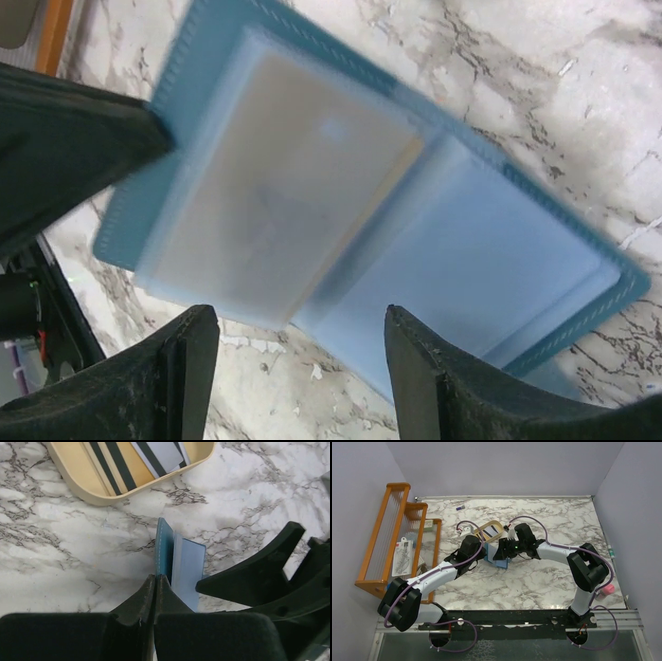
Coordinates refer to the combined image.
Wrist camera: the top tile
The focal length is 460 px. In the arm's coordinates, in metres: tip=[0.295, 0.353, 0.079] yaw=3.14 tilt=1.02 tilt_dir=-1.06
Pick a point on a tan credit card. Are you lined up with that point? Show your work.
Tan credit card: pixel (287, 201)
Going straight down, the gripper lands at: (335, 307)
Error right in the picture ≈ 0.004 m
Error up in the picture ≈ 0.036 m
Picture right, in the arm's axes = (cos(yaw), sin(yaw)) = (cos(3.14), sin(3.14)) = (-1.000, 0.002)
Picture up, in the arm's axes = (-sin(yaw), cos(yaw)) = (-0.002, -1.000)
Move = error right × picture right + error up × picture up = 0.004 × (-1.000, 0.002) + 0.036 × (-0.002, -1.000) = (-0.004, -0.036) m
Goal = tip + move = (0.295, 0.353) + (-0.004, -0.036) = (0.291, 0.317) m
Length of the move = √((-0.004)² + (-0.036)²) = 0.036 m
Lined up (within 0.02 m)? 0.036 ≥ 0.02, so no
